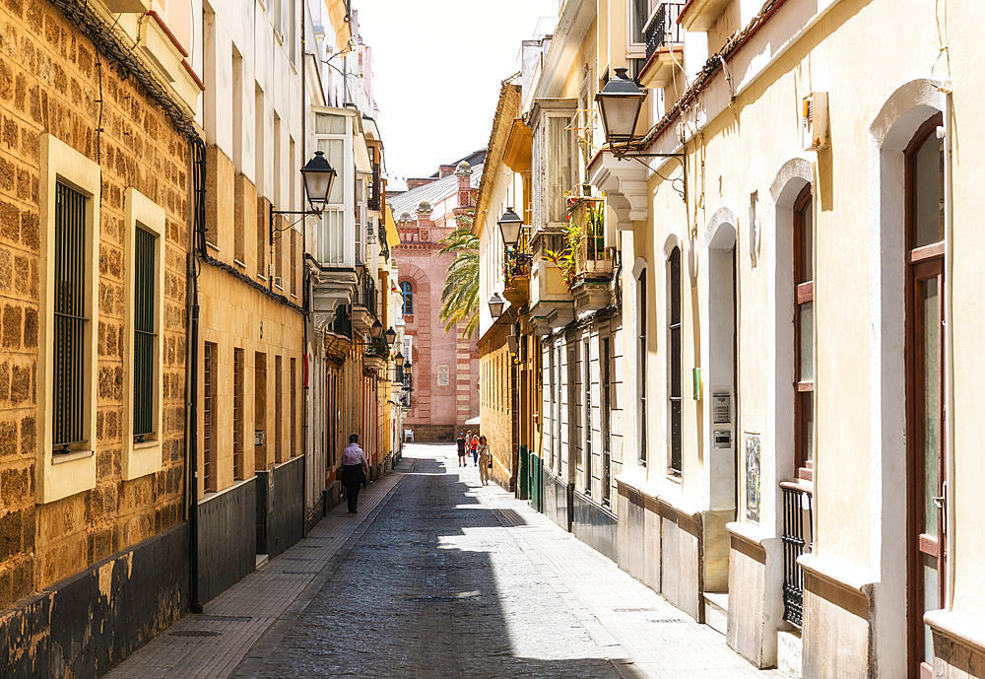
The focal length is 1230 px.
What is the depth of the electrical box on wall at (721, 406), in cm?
1062.5
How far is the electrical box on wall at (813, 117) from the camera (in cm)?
753.5
